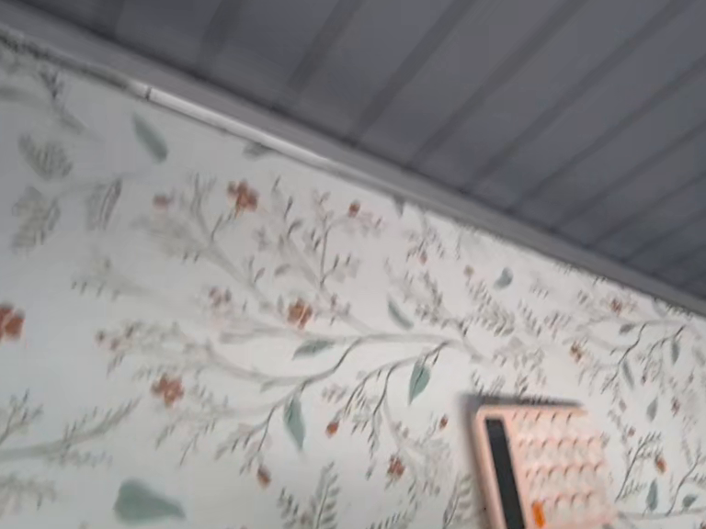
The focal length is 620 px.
* **farther object (the point at (293, 53) | the point at (170, 333)):** point at (293, 53)
* **depth reading for the point at (100, 275) (inches):** 13
* **the point at (585, 424) camera range (inches):** 18
* **the point at (53, 88) distance from lens (inches):** 15
* **the point at (14, 26) camera distance (inches):** 15
* **the point at (100, 275) / the point at (293, 53) distance (inches):** 7
* **distance camera to the point at (174, 432) (inches):** 13
